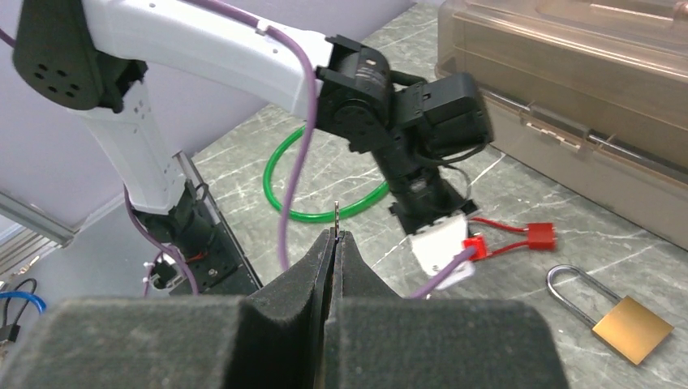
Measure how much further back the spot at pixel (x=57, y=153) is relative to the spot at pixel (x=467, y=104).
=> 37.0 cm.
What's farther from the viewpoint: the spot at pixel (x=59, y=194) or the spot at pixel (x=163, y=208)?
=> The spot at pixel (x=59, y=194).
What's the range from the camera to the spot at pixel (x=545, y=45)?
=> 37.9 cm.
